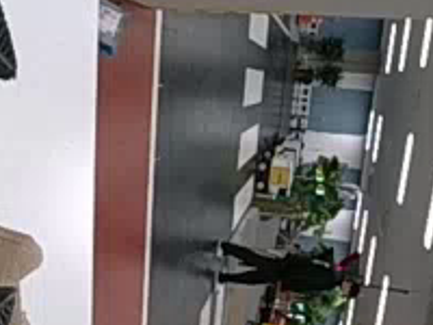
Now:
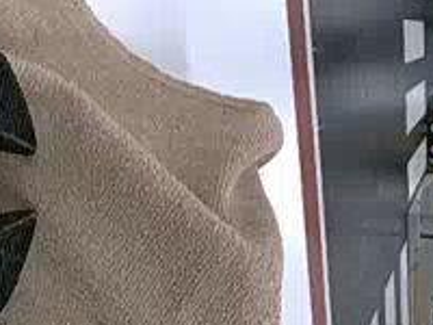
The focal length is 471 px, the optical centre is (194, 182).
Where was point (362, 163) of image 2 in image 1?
[193, 194]
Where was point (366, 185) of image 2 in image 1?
[195, 214]
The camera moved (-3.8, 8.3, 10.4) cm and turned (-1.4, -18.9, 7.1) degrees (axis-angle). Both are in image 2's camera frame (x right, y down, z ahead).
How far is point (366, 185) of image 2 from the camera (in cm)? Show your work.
Same point in image 1: (195, 214)
Lens distortion: small
Without the rotation = (195, 214) rotated by (1.4, 18.9, -7.1) degrees = (359, 193)
Parallax in y = 193 - 185 = 8 px, too small to triangulate
Estimated depth ~ 444.4 cm
